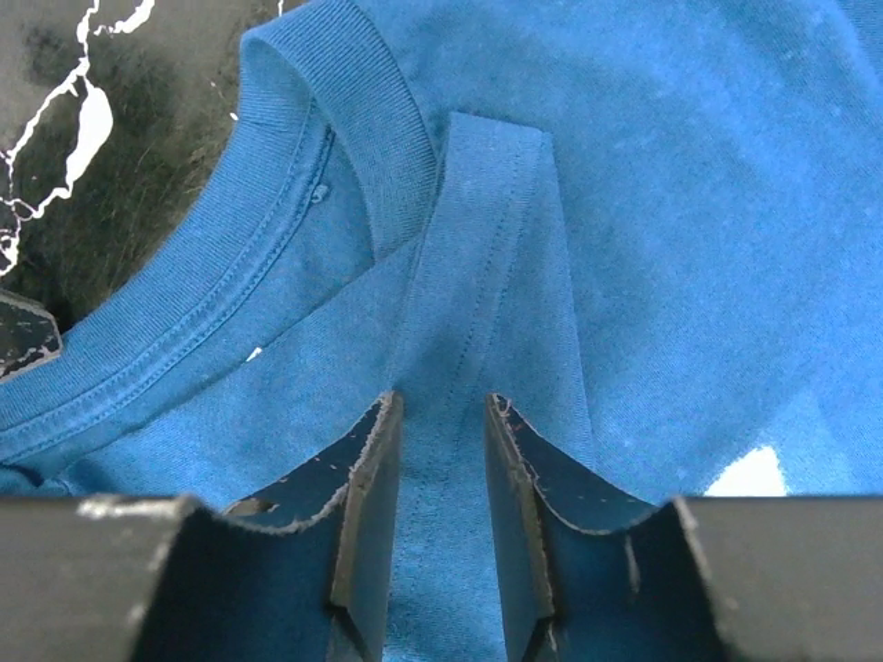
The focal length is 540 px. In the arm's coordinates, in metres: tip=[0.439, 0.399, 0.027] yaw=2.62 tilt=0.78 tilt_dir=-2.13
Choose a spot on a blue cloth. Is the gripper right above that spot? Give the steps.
Blue cloth: at (599, 213)
Where the gripper would land: (440, 405)
Error right in the image ≈ 0.044 m
Error up in the image ≈ 0.053 m
Image right, in the arm's axes = (cos(yaw), sin(yaw)) = (cos(2.62), sin(2.62)) = (-0.867, 0.498)
Image up, in the arm's axes = (-sin(yaw), cos(yaw)) = (-0.498, -0.867)
Move = error right × image right + error up × image up = 0.044 × (-0.867, 0.498) + 0.053 × (-0.498, -0.867) = (-0.065, -0.024) m
New position = tip + move = (0.439, 0.399) + (-0.065, -0.024) = (0.374, 0.375) m
Distance to move = √((-0.065)² + (-0.024)²) = 0.069 m
Lined up (within 0.02 m)? 0.069 ≥ 0.02, so no
